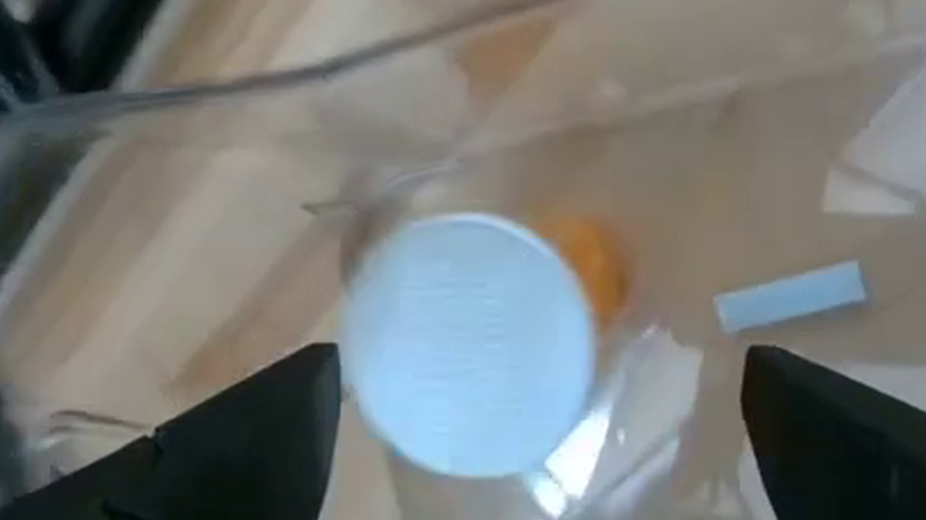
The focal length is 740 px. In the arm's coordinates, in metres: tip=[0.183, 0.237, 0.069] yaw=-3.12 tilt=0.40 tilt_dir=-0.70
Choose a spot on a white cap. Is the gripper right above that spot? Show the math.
White cap: at (468, 339)
Spot straight below the gripper: (569, 369)
Gap right in the image ≈ -0.016 m
Gap up in the image ≈ 0.003 m
Image right, in the arm's axes = (cos(yaw), sin(yaw)) = (cos(-3.12), sin(-3.12)) = (-1.000, -0.022)
Image up, in the arm's axes = (-sin(yaw), cos(yaw)) = (0.022, -1.000)
Move = gap right × image right + gap up × image up = -0.016 × (-1.000, -0.022) + 0.003 × (0.022, -1.000) = (0.016, -0.003) m
New position = tip + move = (0.183, 0.237) + (0.016, -0.003) = (0.199, 0.234) m
Length of the move = √(0.016² + (-0.003)²) = 0.016 m
Lined up (within 0.02 m)? 0.016 < 0.02, so yes
